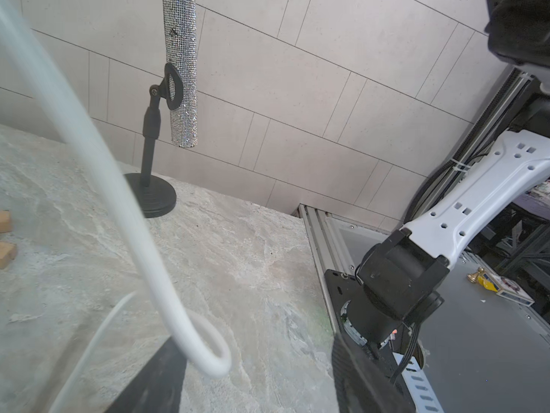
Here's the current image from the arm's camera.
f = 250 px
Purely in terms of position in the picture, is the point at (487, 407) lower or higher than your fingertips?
lower

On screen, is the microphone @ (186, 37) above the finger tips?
yes

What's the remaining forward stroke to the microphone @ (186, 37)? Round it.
approx. 31cm

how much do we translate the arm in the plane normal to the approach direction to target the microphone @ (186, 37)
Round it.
left by 9cm / up by 11cm

